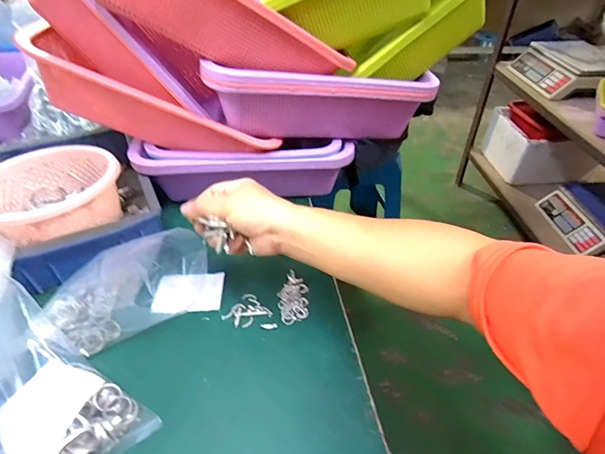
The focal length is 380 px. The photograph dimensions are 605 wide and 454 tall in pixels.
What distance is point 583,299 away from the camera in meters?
0.206

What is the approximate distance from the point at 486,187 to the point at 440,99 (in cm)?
89.2

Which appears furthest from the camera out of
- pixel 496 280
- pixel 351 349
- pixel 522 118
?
pixel 522 118

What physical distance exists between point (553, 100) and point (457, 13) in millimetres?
716

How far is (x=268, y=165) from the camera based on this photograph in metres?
0.513

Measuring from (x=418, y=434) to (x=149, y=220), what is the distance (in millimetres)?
903

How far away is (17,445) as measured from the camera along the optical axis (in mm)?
310

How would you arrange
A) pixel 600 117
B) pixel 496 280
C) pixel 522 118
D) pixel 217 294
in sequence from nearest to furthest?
pixel 496 280, pixel 217 294, pixel 600 117, pixel 522 118

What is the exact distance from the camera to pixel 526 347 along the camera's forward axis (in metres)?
0.237

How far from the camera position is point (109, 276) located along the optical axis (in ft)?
1.448

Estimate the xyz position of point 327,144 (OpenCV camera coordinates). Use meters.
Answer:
(0.037, -0.116, 0.534)

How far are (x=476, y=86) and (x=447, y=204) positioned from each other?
3.117 feet

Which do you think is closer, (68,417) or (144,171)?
(68,417)

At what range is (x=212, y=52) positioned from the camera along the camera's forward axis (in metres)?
0.434

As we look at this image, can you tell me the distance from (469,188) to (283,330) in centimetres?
144.2

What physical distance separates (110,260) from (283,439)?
10.34 inches

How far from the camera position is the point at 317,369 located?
38.7cm

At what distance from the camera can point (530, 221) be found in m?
1.242

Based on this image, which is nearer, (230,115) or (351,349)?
(351,349)

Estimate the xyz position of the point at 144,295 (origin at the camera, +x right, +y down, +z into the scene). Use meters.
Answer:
(-0.173, 0.076, 0.442)

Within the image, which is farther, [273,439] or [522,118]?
[522,118]

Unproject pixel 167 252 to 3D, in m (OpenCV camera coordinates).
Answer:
(-0.151, 0.029, 0.451)

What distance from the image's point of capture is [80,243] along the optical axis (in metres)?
0.454
